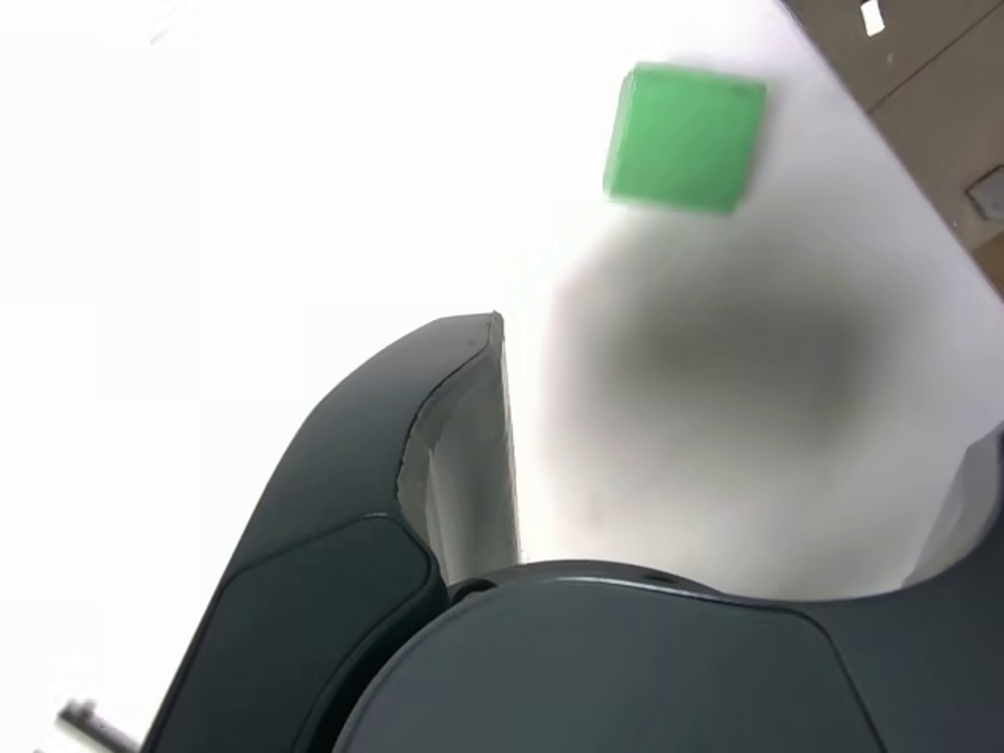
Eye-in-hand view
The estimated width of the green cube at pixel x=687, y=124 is 4.5 centimetres.
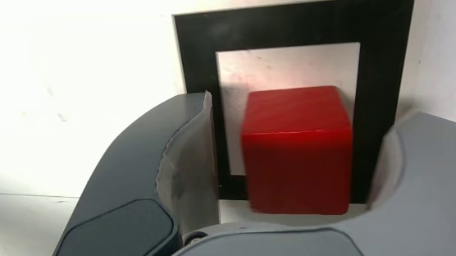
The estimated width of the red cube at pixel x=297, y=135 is 3.8 centimetres.
